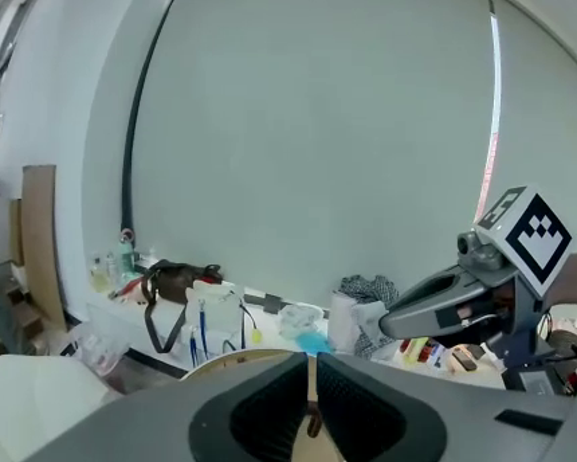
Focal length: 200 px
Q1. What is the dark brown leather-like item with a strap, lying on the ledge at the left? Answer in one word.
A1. Bag

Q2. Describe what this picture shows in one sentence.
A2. A wide-angle view of a cluttered indoor space shows a grey robotic device with a black-and-white marker cube on the right, assorted items along a ledge, and large pale grey panels behind.

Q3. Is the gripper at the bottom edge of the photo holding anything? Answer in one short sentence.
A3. No, it doesn't appear to be holding anything.

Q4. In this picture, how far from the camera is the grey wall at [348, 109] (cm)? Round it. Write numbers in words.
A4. Sixty-nine centimetres

